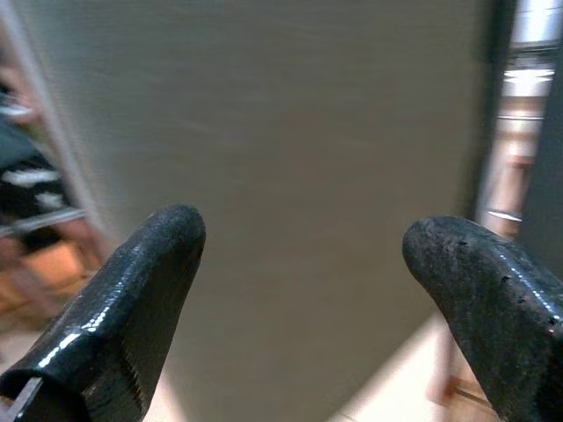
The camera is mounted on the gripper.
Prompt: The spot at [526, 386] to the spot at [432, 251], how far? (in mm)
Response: approx. 33 mm

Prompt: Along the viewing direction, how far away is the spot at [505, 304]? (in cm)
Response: approx. 6.5 cm

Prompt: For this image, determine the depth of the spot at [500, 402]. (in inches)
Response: approx. 2.8 in

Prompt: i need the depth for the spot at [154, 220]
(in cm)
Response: approx. 8.5 cm

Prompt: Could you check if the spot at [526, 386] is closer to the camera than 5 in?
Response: yes

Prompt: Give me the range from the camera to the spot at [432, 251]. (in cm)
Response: approx. 8.8 cm

